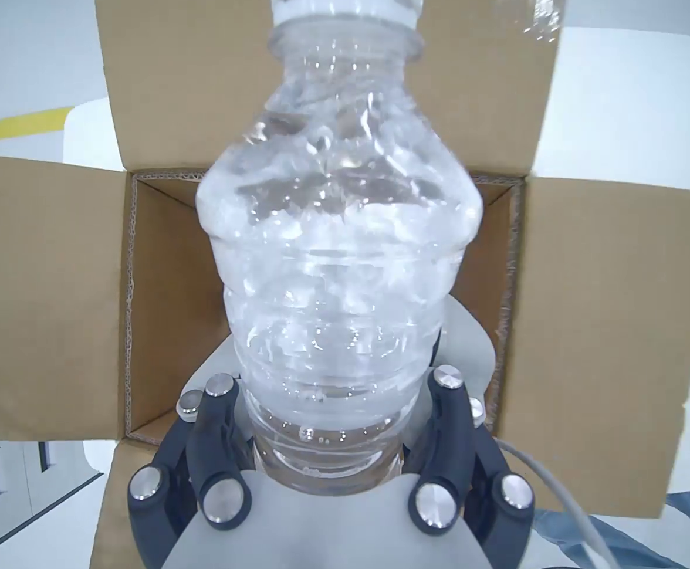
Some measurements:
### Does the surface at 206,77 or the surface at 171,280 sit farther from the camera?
surface at 171,280

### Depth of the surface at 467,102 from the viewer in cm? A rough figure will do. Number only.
18

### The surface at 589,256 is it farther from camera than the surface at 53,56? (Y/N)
N

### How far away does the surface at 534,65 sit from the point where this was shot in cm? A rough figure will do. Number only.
17

